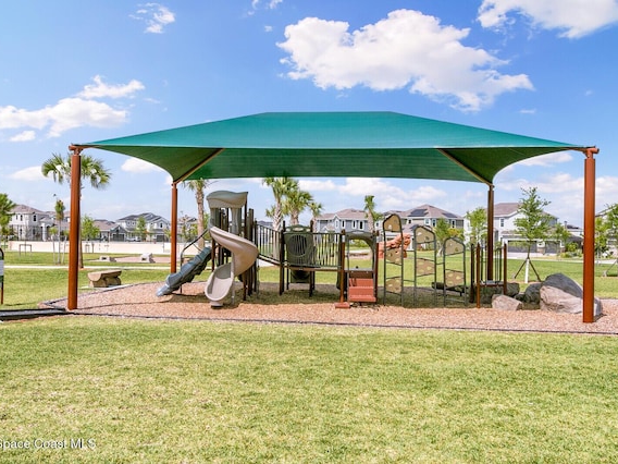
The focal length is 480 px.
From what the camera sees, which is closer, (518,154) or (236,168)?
(518,154)

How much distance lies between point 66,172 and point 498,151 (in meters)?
23.3

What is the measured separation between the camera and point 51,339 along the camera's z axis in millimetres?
6788

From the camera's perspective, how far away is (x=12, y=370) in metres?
5.22

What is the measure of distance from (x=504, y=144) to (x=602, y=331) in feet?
11.9

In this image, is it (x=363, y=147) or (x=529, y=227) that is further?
(x=529, y=227)

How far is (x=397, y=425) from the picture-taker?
3.91m

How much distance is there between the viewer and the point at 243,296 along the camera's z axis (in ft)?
37.5

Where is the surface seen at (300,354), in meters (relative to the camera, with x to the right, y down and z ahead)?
(-0.11, 1.58, 6.17)

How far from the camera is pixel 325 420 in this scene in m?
3.95

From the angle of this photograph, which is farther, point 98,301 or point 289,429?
point 98,301

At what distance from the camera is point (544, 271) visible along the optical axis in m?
25.2

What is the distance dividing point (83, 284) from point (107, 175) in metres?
12.7

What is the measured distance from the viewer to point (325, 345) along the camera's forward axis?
6.70 m

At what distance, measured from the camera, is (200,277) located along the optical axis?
19117 millimetres

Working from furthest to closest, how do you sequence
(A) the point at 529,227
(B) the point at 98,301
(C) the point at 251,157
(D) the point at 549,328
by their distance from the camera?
1. (A) the point at 529,227
2. (C) the point at 251,157
3. (B) the point at 98,301
4. (D) the point at 549,328

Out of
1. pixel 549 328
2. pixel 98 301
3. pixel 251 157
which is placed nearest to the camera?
pixel 549 328

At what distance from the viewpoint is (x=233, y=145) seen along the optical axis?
9.31m

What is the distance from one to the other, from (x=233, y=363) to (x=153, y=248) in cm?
4520

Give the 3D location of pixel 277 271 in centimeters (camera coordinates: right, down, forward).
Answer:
(-147, 187, 2251)

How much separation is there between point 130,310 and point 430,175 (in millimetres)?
9415

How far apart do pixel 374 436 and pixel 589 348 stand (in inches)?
187

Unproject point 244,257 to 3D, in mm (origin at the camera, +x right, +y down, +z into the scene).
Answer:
(-1398, 551, 10270)
